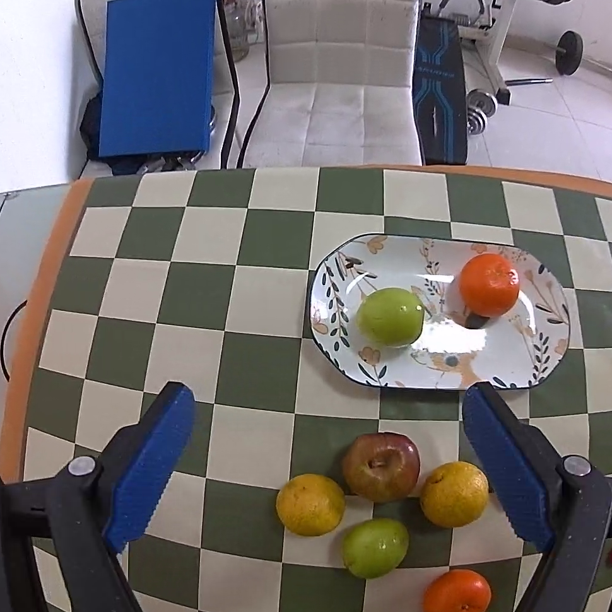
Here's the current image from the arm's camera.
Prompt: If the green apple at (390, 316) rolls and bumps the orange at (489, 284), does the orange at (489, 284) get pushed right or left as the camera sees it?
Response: Right.

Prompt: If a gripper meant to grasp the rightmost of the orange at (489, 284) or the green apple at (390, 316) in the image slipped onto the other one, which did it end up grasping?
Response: The green apple.

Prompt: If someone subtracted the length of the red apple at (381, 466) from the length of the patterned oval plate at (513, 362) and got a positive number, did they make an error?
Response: No.

